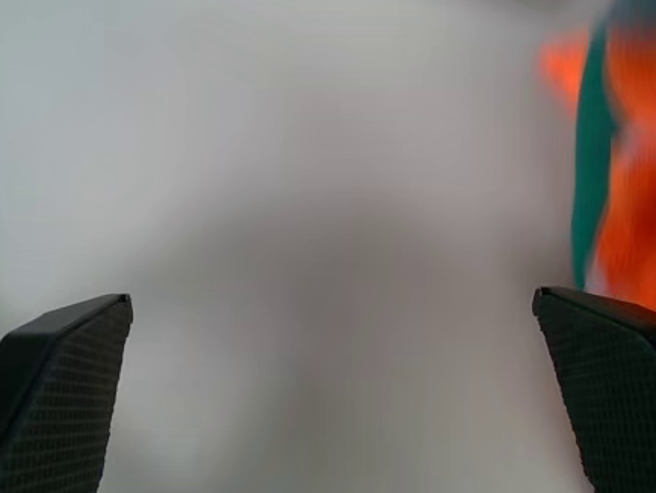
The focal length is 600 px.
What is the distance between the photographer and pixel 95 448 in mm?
83

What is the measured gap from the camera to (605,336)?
8.4 centimetres

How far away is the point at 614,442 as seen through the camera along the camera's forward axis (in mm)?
81

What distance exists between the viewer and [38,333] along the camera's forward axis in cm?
7.4

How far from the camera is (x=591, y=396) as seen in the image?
8.8 cm

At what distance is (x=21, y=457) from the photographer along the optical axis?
60mm

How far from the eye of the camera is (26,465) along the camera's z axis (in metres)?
0.06

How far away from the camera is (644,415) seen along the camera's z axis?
0.245 feet
